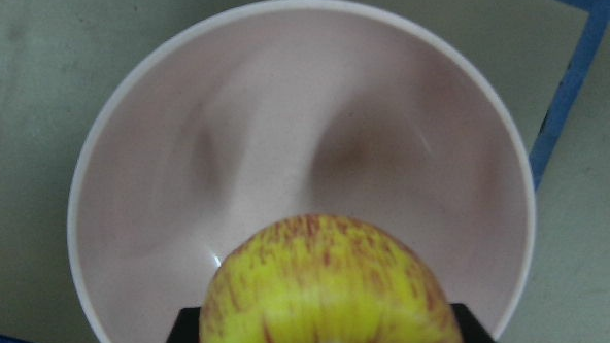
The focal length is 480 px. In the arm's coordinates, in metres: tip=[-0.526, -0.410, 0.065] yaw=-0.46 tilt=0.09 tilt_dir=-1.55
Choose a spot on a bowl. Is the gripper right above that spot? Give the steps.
Bowl: pixel (285, 107)
Spot straight below the gripper: (303, 248)
Error right in the picture: about -0.009 m
Error up in the picture: about 0.067 m
Picture right, in the arm's axes = (cos(yaw), sin(yaw)) = (cos(-0.46), sin(-0.46)) = (0.896, -0.444)
Picture up, in the arm's axes = (-sin(yaw), cos(yaw)) = (0.444, 0.896)
Move = error right * picture right + error up * picture up = -0.009 * (0.896, -0.444) + 0.067 * (0.444, 0.896) = (0.022, 0.064) m
Goal = tip + move = (-0.526, -0.410) + (0.022, 0.064) = (-0.504, -0.346) m
Length of the move = sqrt(0.022^2 + 0.064^2) = 0.068 m
Lined up (within 0.02 m)? 0.068 >= 0.02, so no
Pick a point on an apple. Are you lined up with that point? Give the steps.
Apple: pixel (323, 308)
Spot straight below the gripper: (303, 248)
Error right in the picture: about -0.003 m
Error up in the picture: about 0.025 m, ignoring height (the point only appears below the landing spot because of the viewpoint)
Picture right, in the arm's axes = (cos(yaw), sin(yaw)) = (cos(-0.46), sin(-0.46)) = (0.896, -0.444)
Picture up, in the arm's axes = (-sin(yaw), cos(yaw)) = (0.444, 0.896)
Move = error right * picture right + error up * picture up = -0.003 * (0.896, -0.444) + 0.025 * (0.444, 0.896) = (0.008, 0.024) m
Goal = tip + move = (-0.526, -0.410) + (0.008, 0.024) = (-0.518, -0.386) m
Length of the move = sqrt(0.008^2 + 0.024^2) = 0.025 m
Lined up (within 0.02 m)? 0.025 >= 0.02, so no
